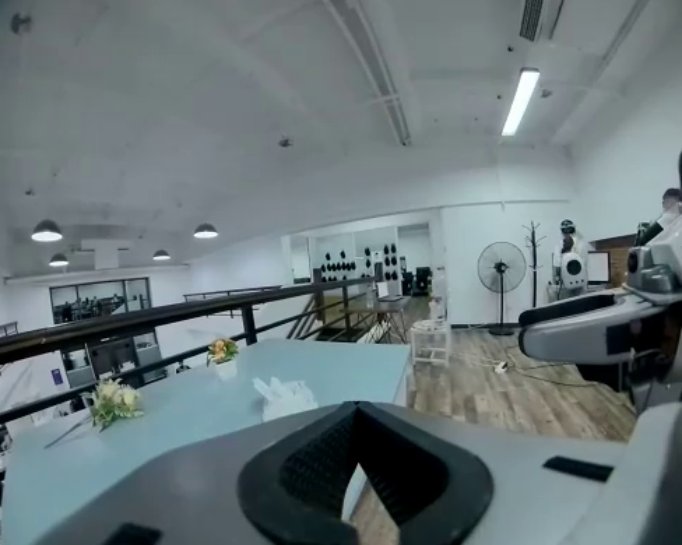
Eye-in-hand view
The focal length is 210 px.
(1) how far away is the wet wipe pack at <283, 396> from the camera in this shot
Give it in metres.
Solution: Its depth is about 0.41 meters.
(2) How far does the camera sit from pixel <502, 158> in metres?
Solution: About 2.78 meters from the camera.
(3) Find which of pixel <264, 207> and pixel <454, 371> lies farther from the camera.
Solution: It would be pixel <264, 207>.
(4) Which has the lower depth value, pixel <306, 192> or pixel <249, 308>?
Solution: Pixel <249, 308> is nearer.
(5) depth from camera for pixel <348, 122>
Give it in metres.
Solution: 2.95 meters from the camera.
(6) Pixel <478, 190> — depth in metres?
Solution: Roughly 2.97 meters from the viewpoint.
